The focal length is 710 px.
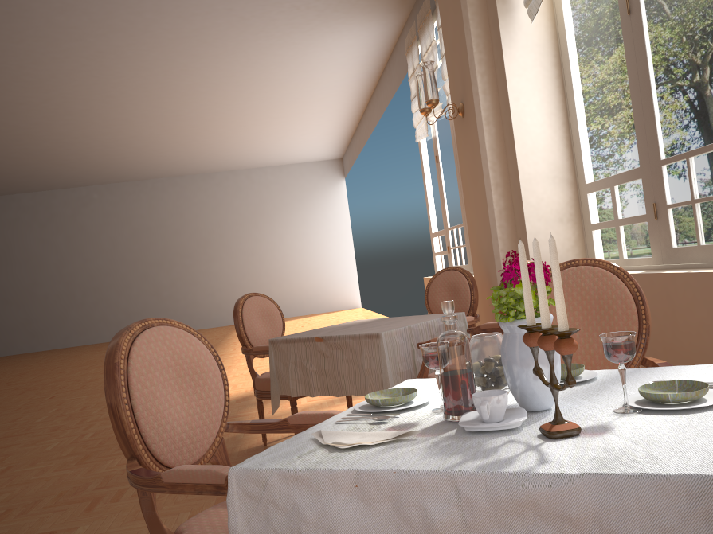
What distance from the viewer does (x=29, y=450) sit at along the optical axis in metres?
5.17

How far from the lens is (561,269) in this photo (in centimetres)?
222

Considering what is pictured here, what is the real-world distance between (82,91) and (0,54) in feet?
5.94

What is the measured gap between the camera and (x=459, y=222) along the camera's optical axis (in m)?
7.14

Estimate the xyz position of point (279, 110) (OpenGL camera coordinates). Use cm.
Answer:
(-137, 279, -1260)

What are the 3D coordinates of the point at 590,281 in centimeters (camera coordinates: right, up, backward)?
(72, -4, -215)

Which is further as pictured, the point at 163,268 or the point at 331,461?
the point at 163,268

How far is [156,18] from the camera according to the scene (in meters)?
7.75

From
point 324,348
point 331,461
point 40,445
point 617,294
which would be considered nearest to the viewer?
point 331,461

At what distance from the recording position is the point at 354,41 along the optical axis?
9347 millimetres

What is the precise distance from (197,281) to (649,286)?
16.1m

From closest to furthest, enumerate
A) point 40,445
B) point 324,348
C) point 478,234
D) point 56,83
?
point 324,348 < point 478,234 < point 40,445 < point 56,83

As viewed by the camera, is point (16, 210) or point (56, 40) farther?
point (16, 210)

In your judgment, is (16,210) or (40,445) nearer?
(40,445)

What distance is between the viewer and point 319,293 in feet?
61.1

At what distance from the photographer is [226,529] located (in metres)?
1.63

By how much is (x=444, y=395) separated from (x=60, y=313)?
722 inches

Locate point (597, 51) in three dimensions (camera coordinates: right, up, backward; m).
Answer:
(1.30, 1.16, -3.76)

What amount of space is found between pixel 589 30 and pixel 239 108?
9.04 meters

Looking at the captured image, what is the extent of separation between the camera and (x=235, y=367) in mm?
8711

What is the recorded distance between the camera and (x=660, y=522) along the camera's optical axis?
886 mm

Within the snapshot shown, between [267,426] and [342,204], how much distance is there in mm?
16930

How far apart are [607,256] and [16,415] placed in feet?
19.2
